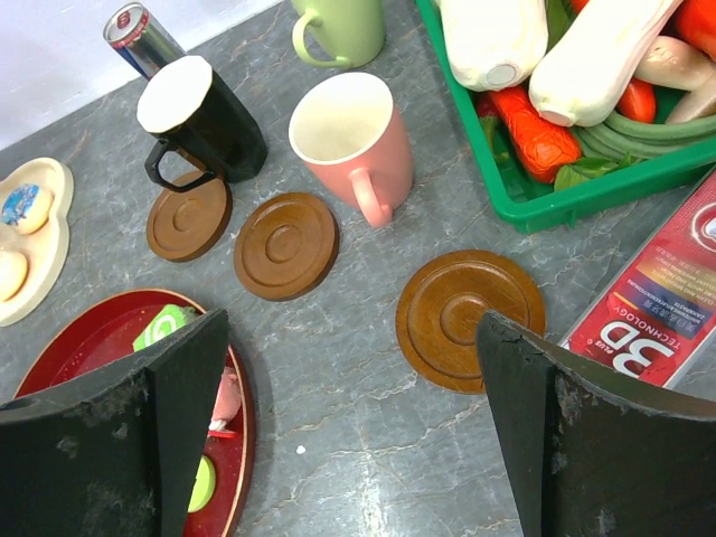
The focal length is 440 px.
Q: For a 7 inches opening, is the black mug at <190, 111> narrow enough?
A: Yes.
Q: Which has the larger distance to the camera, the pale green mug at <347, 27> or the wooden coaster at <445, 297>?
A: The pale green mug.
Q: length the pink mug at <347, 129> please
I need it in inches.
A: 4.5 inches.
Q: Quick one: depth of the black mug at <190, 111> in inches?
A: 14.8 inches.
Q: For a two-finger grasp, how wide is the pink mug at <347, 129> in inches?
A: 2.9 inches.
